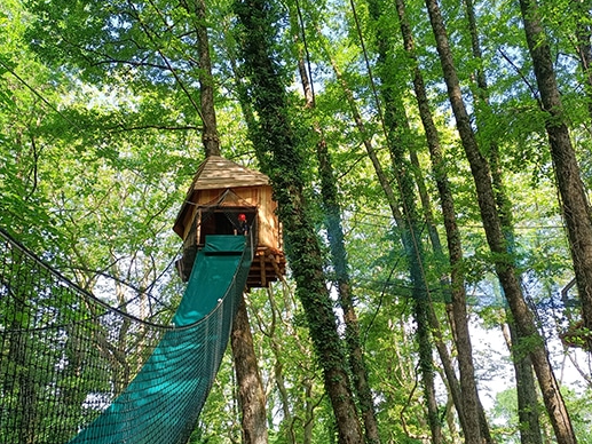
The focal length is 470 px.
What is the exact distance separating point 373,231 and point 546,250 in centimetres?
215

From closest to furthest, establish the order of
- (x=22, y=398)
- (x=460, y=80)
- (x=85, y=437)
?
(x=22, y=398) → (x=85, y=437) → (x=460, y=80)

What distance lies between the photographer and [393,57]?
17.4ft

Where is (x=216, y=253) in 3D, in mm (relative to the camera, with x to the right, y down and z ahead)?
(-714, 286, 4298)

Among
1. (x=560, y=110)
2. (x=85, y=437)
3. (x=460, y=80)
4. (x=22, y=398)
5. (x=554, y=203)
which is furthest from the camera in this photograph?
(x=554, y=203)

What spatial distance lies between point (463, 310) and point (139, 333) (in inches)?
97.3

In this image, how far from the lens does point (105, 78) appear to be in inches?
218

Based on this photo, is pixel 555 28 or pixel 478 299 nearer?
pixel 555 28

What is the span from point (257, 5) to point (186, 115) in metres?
1.97

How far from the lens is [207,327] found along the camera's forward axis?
9.78 ft

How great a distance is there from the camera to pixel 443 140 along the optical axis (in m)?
7.29

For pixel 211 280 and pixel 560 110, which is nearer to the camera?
pixel 560 110

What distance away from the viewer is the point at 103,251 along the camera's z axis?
30.5 ft

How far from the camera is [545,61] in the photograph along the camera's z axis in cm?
331

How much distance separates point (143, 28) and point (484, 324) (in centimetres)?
694

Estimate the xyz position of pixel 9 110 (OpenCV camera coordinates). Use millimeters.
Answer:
(-3600, -1404, 6052)

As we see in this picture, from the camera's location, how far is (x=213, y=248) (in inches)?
170

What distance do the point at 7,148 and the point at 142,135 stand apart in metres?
1.89

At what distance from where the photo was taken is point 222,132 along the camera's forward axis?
8.50m

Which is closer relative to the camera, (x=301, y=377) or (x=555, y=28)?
(x=555, y=28)

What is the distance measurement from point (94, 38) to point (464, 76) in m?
4.03

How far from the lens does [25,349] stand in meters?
1.66

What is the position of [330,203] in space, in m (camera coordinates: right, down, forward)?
(0.41, -0.23, 5.67)
